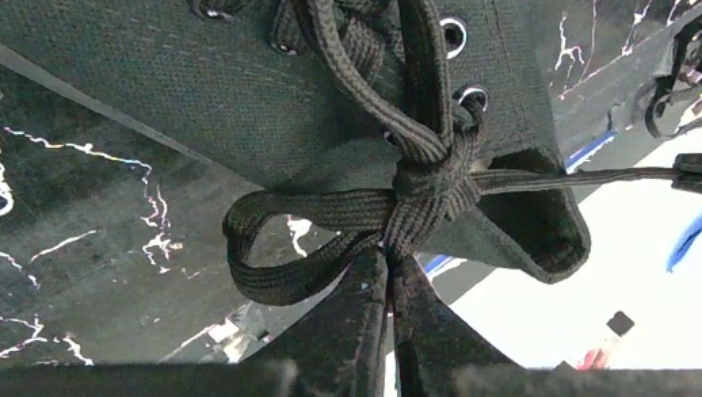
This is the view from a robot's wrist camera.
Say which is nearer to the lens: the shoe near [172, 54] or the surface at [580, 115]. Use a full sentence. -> Of the shoe near [172, 54] and the surface at [580, 115], nearest the camera position is the shoe near [172, 54].
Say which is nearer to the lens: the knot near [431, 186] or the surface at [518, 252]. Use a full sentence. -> Of the knot near [431, 186] and the surface at [518, 252], nearest the camera position is the knot near [431, 186].
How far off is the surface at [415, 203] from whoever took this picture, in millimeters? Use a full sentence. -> The camera is separated from the surface at [415, 203] by 125 millimeters.
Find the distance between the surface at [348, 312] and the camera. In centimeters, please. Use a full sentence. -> From where the picture was taken, the surface at [348, 312] is about 9.6 centimeters away.
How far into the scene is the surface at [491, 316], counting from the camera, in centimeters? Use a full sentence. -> The distance between the lens and the surface at [491, 316] is 41.9 centimeters.
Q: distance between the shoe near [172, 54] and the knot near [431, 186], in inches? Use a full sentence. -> The distance separating the shoe near [172, 54] and the knot near [431, 186] is roughly 2.2 inches.
